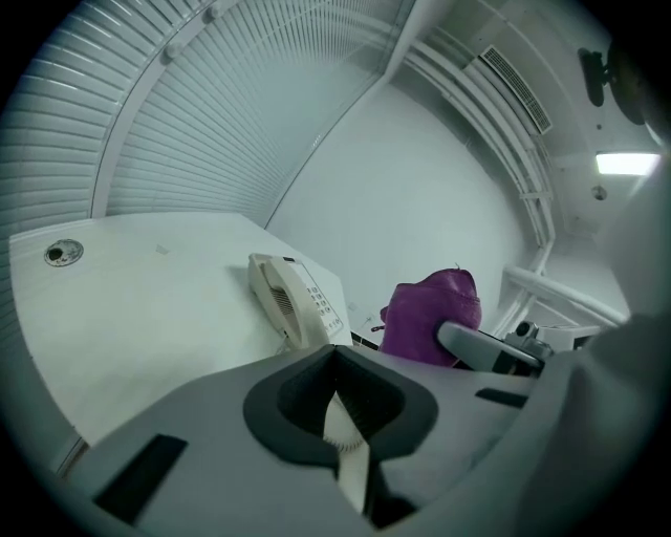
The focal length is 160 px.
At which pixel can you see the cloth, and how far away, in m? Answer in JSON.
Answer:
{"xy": [432, 314], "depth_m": 0.149}

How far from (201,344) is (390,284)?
1.646 m

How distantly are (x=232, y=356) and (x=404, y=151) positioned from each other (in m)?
1.720

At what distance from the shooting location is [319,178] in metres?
1.164

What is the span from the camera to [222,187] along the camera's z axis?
0.505m

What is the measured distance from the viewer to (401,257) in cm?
152.0

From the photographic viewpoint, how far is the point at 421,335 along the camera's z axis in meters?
0.149

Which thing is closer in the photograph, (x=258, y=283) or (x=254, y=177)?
(x=258, y=283)

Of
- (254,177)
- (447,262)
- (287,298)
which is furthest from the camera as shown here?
(447,262)

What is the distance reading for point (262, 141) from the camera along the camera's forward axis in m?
0.528

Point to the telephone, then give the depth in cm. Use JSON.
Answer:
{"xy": [295, 299], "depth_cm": 24.4}

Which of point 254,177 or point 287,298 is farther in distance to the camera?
point 254,177

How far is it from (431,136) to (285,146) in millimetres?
1464

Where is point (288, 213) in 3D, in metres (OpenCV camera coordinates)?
(-0.388, -0.450, 1.231)

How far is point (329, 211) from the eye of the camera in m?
1.276

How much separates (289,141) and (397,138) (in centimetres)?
102.3

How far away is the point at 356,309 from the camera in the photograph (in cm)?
172.2

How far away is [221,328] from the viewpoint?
0.193 metres

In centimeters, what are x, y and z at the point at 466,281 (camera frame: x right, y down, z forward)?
(13.7, 1.4, 14.0)
